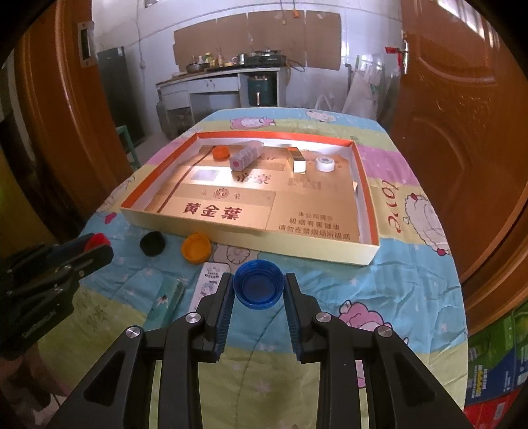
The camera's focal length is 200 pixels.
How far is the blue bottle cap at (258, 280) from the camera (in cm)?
12.2
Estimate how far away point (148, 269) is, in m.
0.19
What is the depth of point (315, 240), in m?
0.17
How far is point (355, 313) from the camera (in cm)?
15.0
